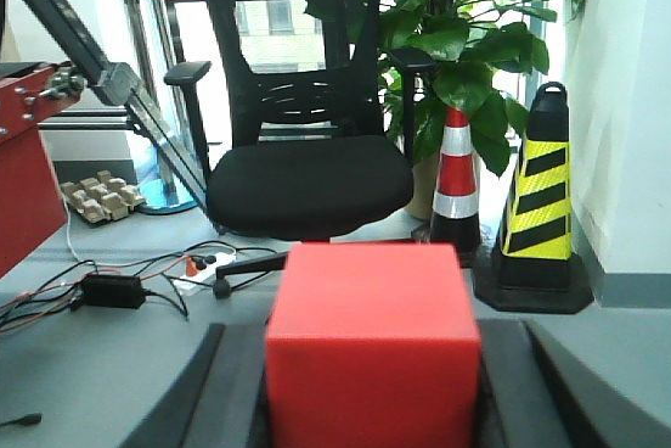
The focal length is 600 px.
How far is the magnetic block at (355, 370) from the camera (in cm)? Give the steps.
Real size: about 3.1 cm
Endpoints: (266, 370), (478, 370)
Apparent size = 478 - 266 = 212 px
Depth = focal length * real size / apparent size = 600 * 3.1 / 212 = 8.8 cm
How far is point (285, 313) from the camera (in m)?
0.090
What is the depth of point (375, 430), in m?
0.091
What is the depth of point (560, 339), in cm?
154.7
